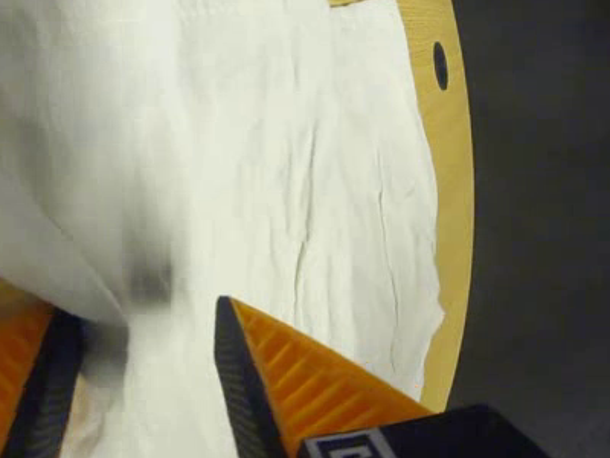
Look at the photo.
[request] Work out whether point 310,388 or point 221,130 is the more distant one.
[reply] Point 221,130.
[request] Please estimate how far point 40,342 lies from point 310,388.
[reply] 6.8 cm.
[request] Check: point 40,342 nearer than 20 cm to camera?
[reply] Yes.
